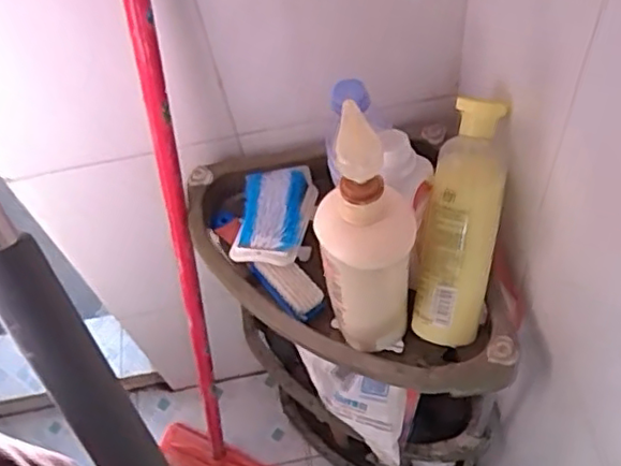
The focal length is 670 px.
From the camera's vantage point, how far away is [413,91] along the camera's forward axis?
725mm

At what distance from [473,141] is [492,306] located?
154mm

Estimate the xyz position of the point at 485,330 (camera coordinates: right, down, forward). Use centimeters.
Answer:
(16.5, 9.2, 62.4)

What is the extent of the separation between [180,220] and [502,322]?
329mm

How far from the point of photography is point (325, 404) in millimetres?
786

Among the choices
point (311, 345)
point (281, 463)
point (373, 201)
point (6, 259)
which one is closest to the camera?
point (6, 259)

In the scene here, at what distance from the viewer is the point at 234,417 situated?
3.796ft

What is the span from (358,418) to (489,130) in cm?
37.0

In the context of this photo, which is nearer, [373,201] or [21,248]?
[21,248]

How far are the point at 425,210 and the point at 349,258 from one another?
0.120 metres

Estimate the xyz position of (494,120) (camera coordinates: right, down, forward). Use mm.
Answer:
(157, -96, 562)

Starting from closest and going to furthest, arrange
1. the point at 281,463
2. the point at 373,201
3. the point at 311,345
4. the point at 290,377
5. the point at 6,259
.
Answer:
the point at 6,259, the point at 373,201, the point at 311,345, the point at 290,377, the point at 281,463

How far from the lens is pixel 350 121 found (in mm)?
460

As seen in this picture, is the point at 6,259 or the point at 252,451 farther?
the point at 252,451

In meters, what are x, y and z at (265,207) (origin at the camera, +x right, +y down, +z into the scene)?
(-0.045, -0.025, 0.668)

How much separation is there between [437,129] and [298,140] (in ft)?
0.485

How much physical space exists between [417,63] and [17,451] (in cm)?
56.9

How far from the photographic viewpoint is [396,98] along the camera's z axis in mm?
736

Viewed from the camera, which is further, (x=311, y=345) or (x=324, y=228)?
(x=311, y=345)

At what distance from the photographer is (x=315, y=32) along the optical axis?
0.722 m

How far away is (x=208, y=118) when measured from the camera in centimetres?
70.0

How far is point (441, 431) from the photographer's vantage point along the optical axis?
0.785 metres

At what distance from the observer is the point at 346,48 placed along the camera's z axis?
2.388 feet
